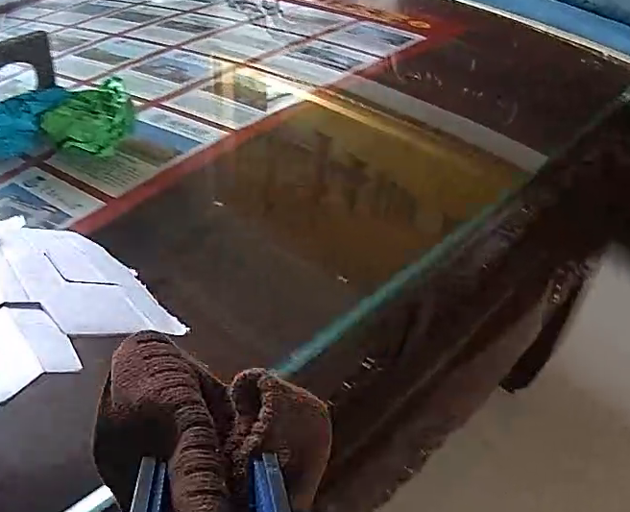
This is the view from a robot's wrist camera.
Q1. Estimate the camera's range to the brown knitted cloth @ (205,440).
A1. roughly 11.0 cm

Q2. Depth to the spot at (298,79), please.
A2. roughly 46.7 cm

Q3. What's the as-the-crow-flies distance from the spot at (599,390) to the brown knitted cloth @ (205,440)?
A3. roughly 97.8 cm

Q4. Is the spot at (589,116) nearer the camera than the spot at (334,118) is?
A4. no

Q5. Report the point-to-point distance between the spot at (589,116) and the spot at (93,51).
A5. roughly 45.9 cm

